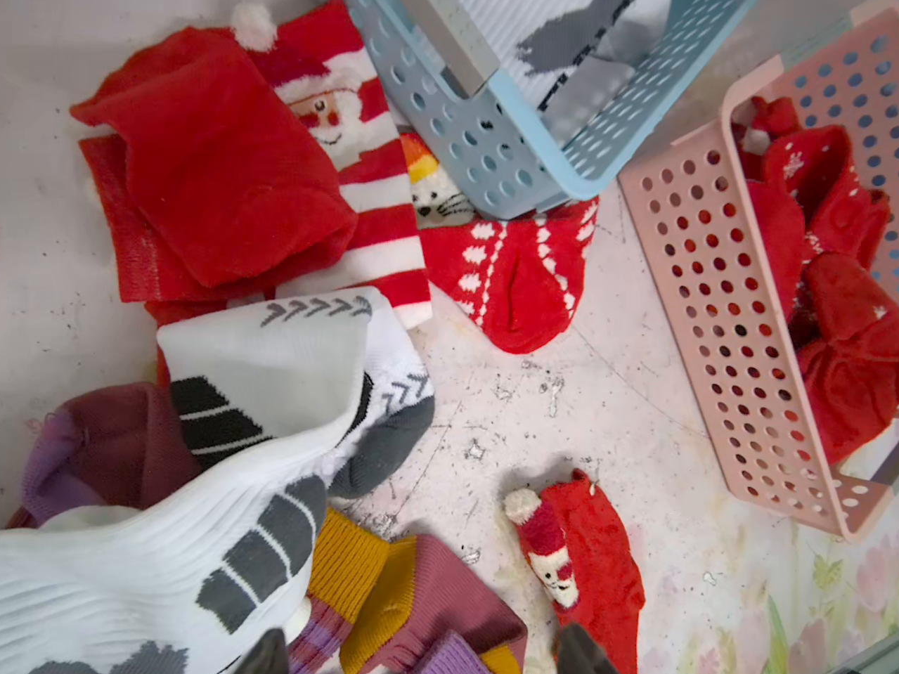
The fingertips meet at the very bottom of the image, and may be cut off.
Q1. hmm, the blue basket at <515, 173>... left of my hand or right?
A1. right

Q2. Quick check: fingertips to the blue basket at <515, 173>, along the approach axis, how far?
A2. approximately 184 millimeters

